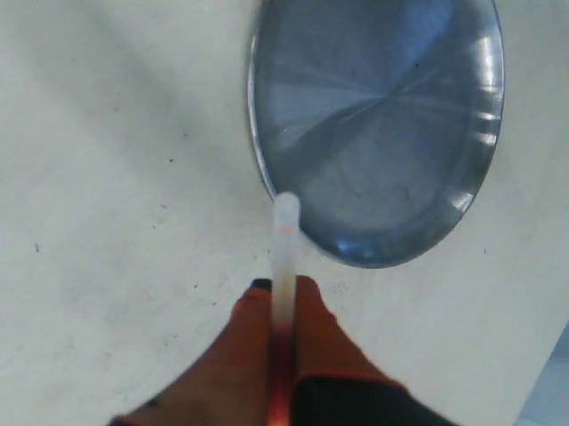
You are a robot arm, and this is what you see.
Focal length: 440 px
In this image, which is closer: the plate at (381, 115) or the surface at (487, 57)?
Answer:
The plate at (381, 115).
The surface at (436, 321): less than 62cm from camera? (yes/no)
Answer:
Yes.
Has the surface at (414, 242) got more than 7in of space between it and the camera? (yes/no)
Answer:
Yes.
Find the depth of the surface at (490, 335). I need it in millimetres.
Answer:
489mm.
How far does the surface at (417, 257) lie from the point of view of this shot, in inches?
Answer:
15.6in.
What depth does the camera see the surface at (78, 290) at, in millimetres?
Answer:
227mm.
